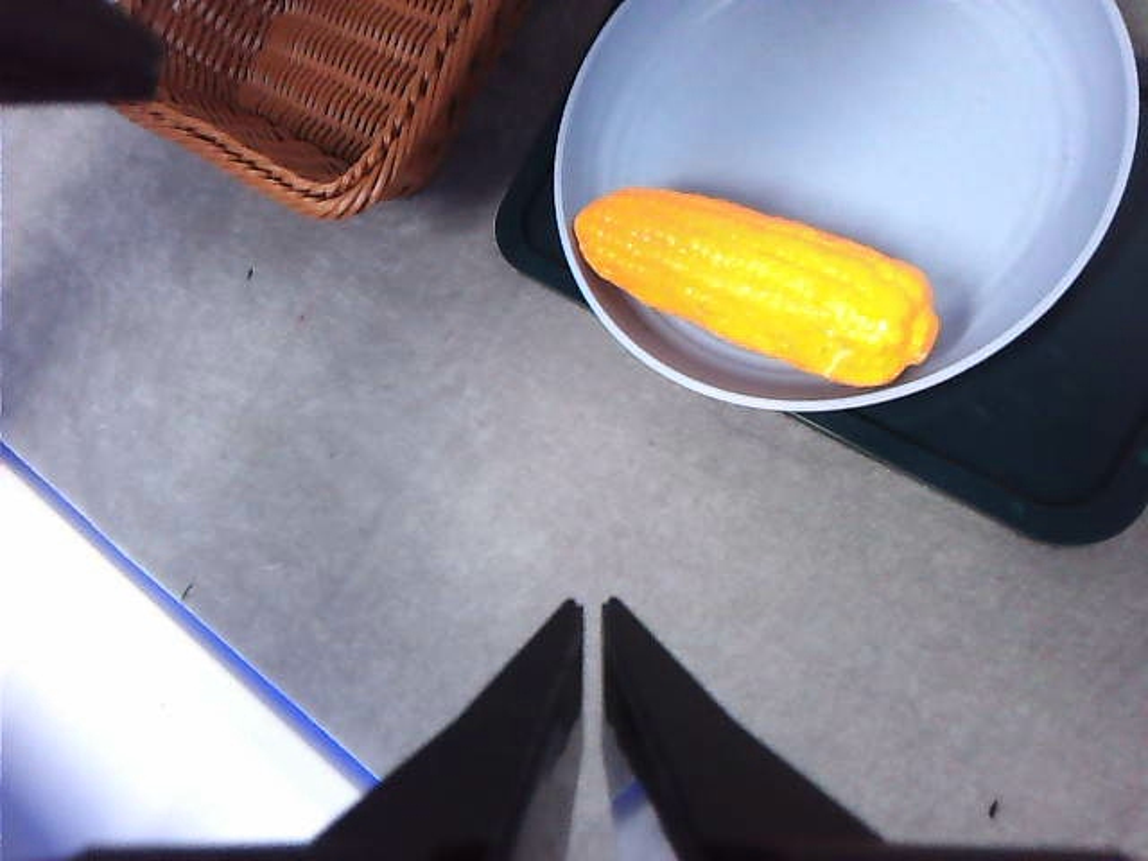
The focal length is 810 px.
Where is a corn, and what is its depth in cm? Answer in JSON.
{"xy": [799, 295], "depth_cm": 26.1}
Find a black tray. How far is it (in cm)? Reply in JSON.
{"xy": [1034, 438], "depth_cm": 27.4}
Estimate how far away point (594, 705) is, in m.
0.309
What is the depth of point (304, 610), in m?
0.362
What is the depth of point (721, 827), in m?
0.066
